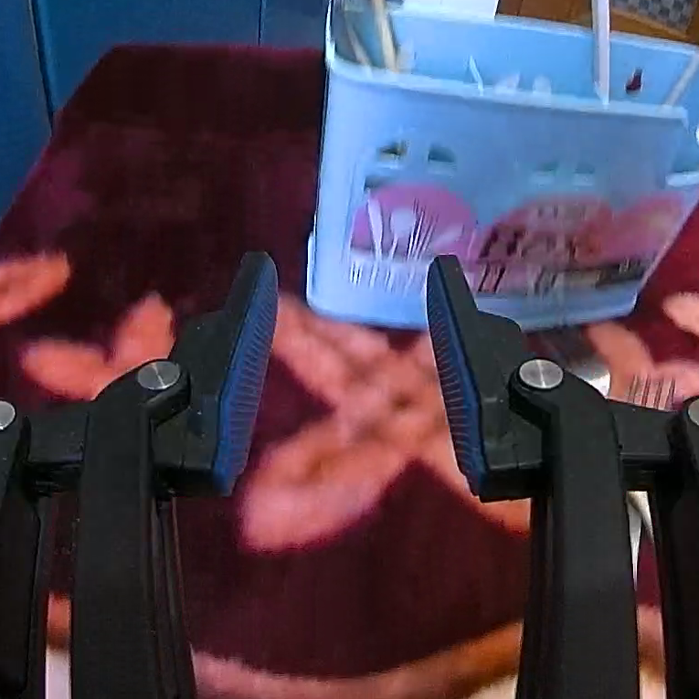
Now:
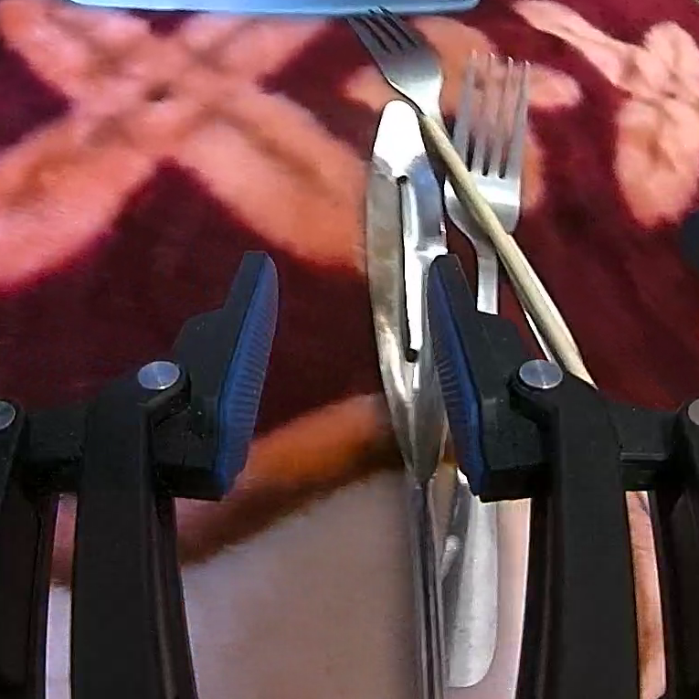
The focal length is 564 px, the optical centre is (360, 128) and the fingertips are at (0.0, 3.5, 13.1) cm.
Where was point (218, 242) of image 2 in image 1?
[453, 518]
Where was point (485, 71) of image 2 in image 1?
[640, 374]
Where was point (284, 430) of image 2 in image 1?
[489, 637]
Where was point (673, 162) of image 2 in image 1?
out of view
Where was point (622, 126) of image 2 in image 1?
out of view
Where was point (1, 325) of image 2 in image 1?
[293, 572]
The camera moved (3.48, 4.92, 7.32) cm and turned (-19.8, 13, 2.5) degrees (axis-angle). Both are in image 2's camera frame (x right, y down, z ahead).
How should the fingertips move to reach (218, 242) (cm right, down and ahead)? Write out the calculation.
Same point in image 1: (453, 518)
Lens distortion: too large to triangulate
Estimated depth ≈ 15.2 cm
Right of the camera ≈ -4.0 cm
Down from the camera ≈ 3.2 cm
Offset = (right, down, depth) - fingertips = (-4.0, 3.2, 15.2) - (0.0, 3.5, 13.1) = (-4.0, -0.3, 2.1) cm
Between the fingers? no
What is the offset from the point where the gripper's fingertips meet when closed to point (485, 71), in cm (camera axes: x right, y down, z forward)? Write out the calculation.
Same point in image 1: (640, 374)
Lens distortion: too large to triangulate
Estimated depth ≈ 22.4 cm
Right of the camera = (x - centre x) * depth / focal length = (485 - 360) * 22.4 / 564 = 5.0 cm
Down from the camera = (y - centre y) * depth / focal length = (71 - 128) * 22.4 / 564 = -2.3 cm
Offset = (right, down, depth) - fingertips = (5.0, -2.3, 22.4) - (0.0, 3.5, 13.1) = (5.0, -5.8, 9.3) cm
Between the fingers? no
